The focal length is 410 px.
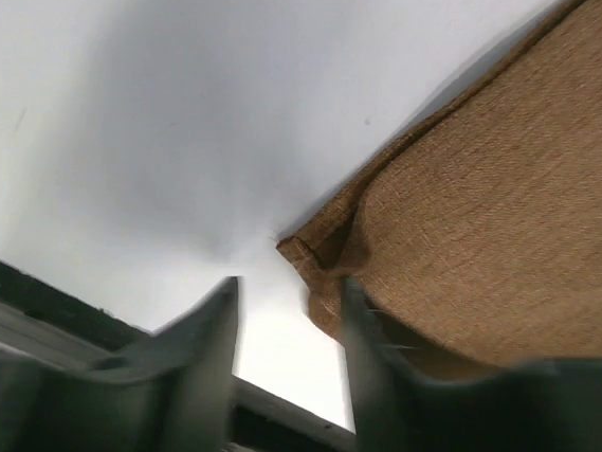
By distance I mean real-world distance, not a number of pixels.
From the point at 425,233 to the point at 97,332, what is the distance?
147 millimetres

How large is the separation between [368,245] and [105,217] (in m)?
0.097

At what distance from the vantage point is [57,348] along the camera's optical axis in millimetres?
183

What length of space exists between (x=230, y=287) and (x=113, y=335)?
8.2cm

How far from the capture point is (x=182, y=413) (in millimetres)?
66

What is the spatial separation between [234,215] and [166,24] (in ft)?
0.209

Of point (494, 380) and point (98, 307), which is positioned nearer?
point (494, 380)

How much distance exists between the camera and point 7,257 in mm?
150

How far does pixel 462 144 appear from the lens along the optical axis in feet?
0.464

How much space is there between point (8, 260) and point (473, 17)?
0.585ft

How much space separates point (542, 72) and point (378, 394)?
0.115 m

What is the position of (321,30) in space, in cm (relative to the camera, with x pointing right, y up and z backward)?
(0.6, 5.7, -12.0)

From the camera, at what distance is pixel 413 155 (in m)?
0.140

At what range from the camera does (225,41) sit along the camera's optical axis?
11.9cm

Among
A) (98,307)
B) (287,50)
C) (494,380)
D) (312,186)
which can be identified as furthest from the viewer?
(98,307)

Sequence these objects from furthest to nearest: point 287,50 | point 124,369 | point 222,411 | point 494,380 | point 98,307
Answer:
1. point 98,307
2. point 287,50
3. point 222,411
4. point 124,369
5. point 494,380

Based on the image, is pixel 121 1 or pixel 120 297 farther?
pixel 120 297

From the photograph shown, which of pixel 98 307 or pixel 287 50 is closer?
pixel 287 50

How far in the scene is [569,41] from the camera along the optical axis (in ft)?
0.416

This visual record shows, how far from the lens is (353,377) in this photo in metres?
0.105

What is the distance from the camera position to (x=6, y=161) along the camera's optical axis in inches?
5.17

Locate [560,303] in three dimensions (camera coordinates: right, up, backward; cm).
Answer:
(11.5, -3.4, -18.4)

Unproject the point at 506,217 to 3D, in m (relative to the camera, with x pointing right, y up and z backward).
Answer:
(0.078, 0.003, -0.159)
